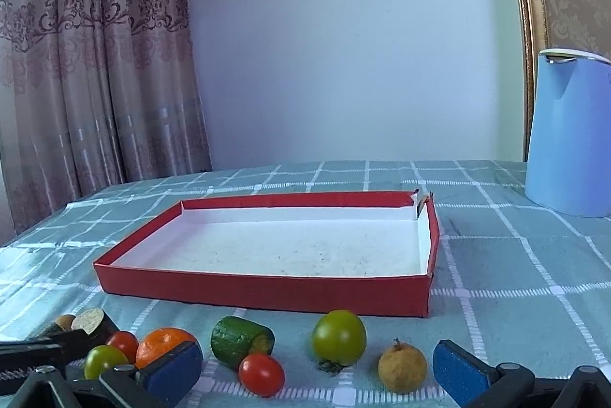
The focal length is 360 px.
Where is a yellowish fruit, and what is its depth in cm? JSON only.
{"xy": [401, 367], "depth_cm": 18.9}
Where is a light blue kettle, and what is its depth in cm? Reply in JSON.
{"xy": [571, 134], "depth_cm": 37.7}
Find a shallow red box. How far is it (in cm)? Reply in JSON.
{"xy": [269, 291], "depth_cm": 27.1}
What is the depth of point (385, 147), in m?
1.17
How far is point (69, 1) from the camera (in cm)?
67.5
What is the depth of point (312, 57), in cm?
111.4
